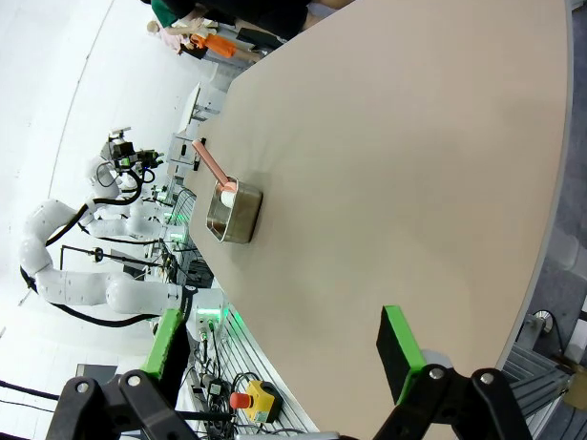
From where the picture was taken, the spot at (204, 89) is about 440.7 centimetres away.
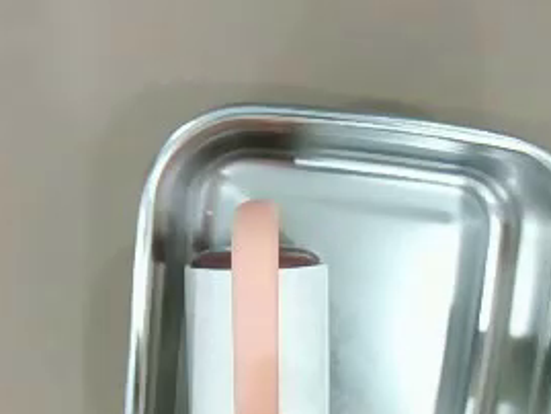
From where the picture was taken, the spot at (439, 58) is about 25.2 centimetres away.
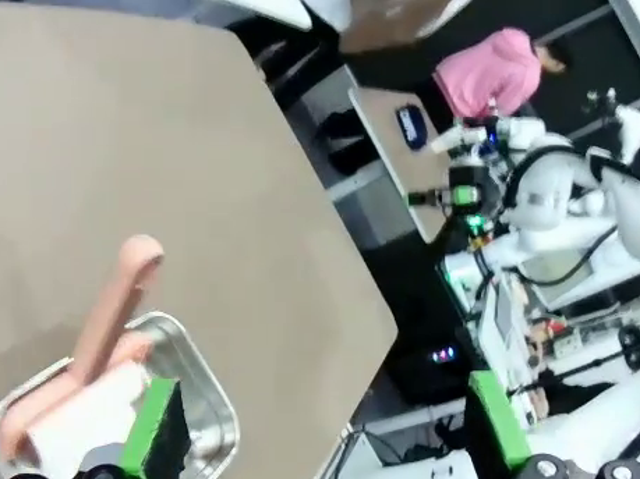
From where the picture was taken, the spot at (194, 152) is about 57.2 centimetres away.
